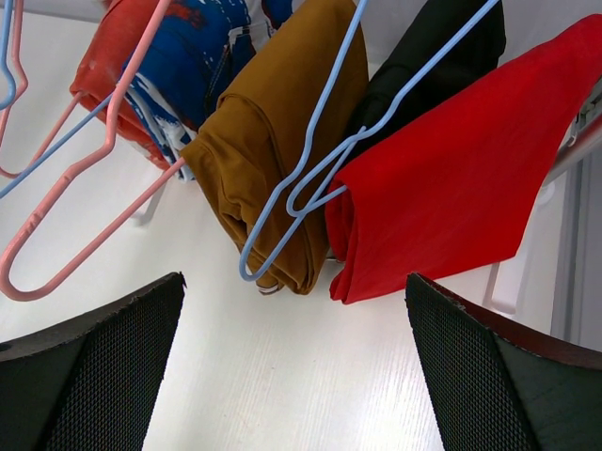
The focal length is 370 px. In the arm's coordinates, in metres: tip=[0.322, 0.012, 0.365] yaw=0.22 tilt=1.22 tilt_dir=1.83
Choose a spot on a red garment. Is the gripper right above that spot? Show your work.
Red garment: pixel (451, 169)
Spot straight below the gripper: (323, 334)
Offset right in the image ~ 0.103 m
Offset up in the image ~ 0.098 m
Image right, in the arm's axes = (cos(yaw), sin(yaw)) = (cos(0.22), sin(0.22)) = (0.976, 0.218)
Image up, in the arm's axes = (-sin(yaw), cos(yaw)) = (-0.218, 0.976)
Move = offset right * image right + offset up * image up = 0.103 * (0.976, 0.218) + 0.098 * (-0.218, 0.976) = (0.079, 0.118) m
Goal = tip + move = (0.322, 0.012) + (0.079, 0.118) = (0.401, 0.130) m
Length of the move = sqrt(0.079**2 + 0.118**2) = 0.142 m
Lined up (within 0.02 m)? 0.142 >= 0.02, so no
